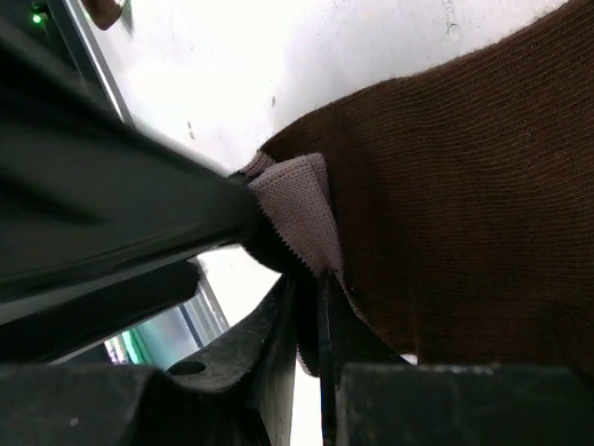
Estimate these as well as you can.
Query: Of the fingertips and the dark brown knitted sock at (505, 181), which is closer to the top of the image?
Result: the dark brown knitted sock at (505, 181)
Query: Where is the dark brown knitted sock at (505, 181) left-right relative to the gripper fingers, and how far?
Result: 4.1 centimetres to the right
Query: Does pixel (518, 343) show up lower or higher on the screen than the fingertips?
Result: lower
